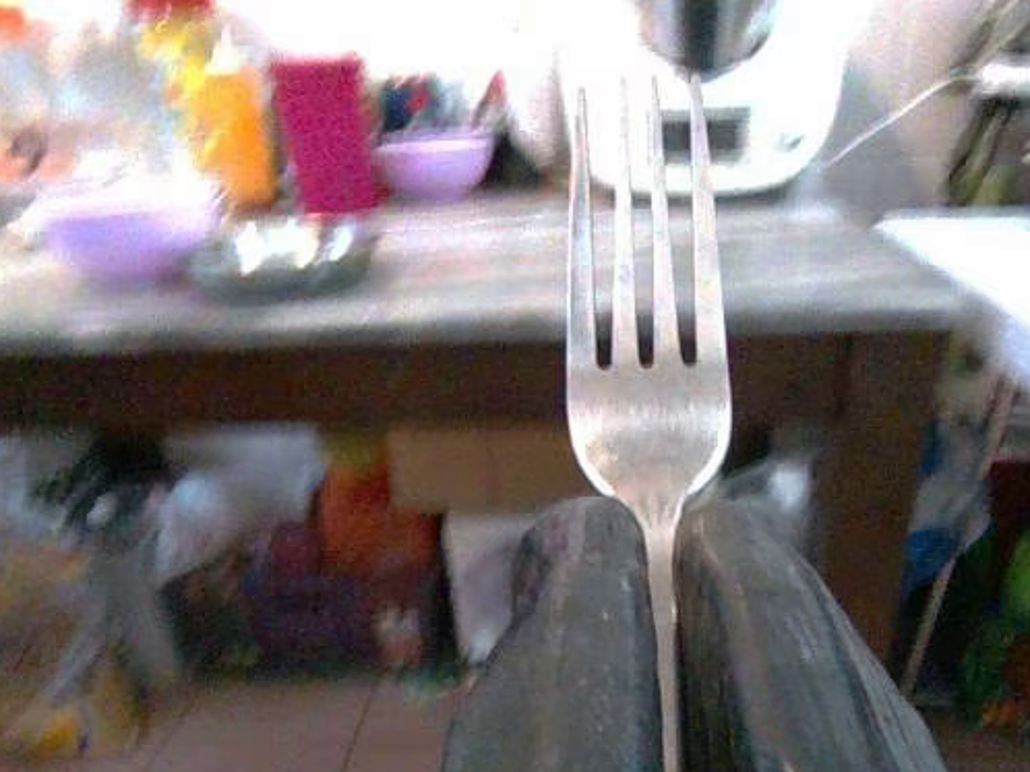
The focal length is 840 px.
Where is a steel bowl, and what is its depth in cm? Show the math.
Pixel: (342, 247)
Edges: (190, 261), (372, 251)
Size in the image = sqrt((372 - 190)^2 + (261 - 251)^2) = 182 px
Real size: about 14.1 cm
Distance from the camera = focal length * real size / size in the image = 840 * 14.1 / 182 = 65.1 cm
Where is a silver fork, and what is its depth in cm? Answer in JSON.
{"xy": [648, 425], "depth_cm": 11.7}
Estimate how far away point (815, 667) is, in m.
0.07
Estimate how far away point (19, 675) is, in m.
1.15
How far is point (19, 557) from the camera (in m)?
1.07
